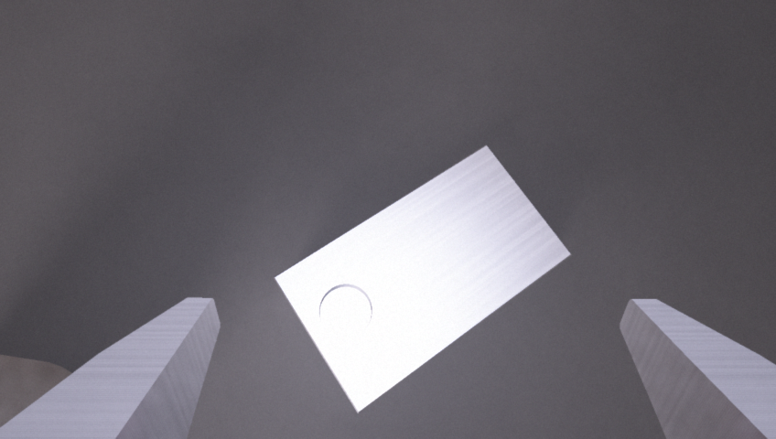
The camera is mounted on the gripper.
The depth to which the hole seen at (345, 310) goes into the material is 0.9 cm.
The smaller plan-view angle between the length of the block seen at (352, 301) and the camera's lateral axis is 34 degrees.
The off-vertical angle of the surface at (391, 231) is 90 degrees.
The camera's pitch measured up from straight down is 17 degrees.
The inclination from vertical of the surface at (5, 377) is 6 degrees.
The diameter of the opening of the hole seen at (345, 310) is 1.7 cm.
